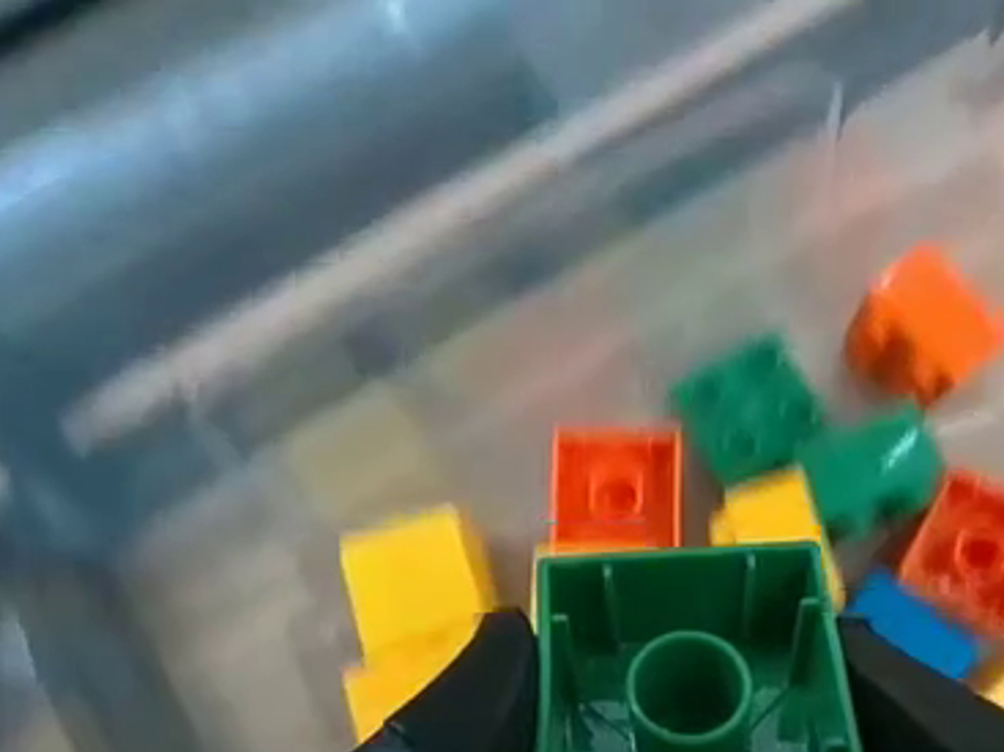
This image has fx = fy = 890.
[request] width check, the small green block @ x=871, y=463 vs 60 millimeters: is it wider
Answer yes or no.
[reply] no
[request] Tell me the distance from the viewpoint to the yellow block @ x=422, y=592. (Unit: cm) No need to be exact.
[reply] 22 centimeters
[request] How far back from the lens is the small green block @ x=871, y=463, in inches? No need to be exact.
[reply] 8 inches
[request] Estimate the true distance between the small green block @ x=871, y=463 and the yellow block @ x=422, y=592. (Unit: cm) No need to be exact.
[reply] 11 centimeters
